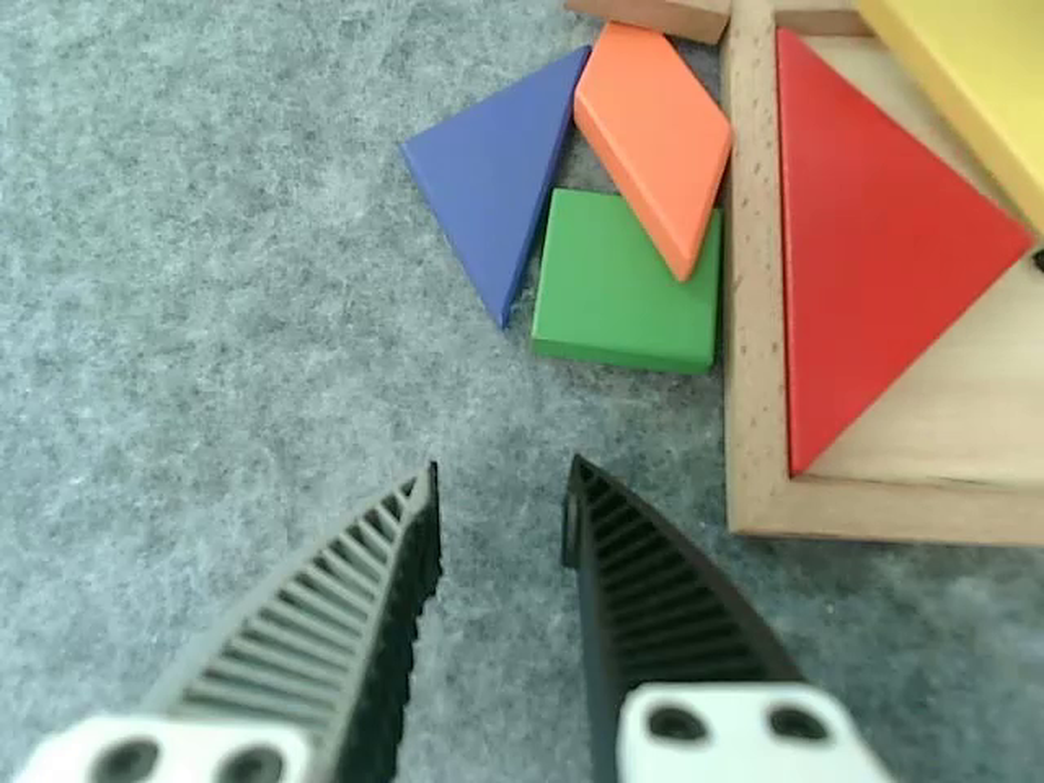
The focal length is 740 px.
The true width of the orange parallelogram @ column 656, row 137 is 1.0 in.
